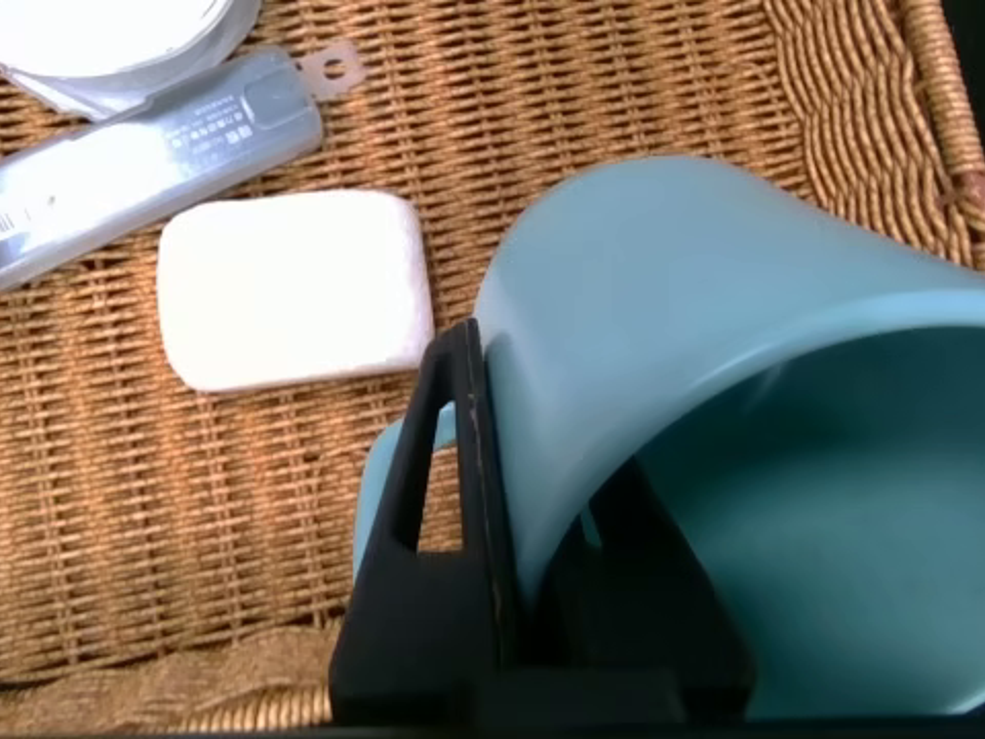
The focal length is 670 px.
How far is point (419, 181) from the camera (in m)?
0.242
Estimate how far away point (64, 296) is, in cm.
22.6
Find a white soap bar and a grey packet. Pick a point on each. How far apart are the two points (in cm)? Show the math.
White soap bar: at (294, 288), depth ≈ 20.6 cm
Grey packet: at (124, 169), depth ≈ 21.7 cm
Gap in the image plane ≈ 7.1 cm
Depth gap = 21.7 - 20.6 = 1.1 cm
Distance = √(gap in the image plane² + depth gap²) = √(7.1² + 1.1²) = 7.2 cm
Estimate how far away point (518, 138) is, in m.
0.247
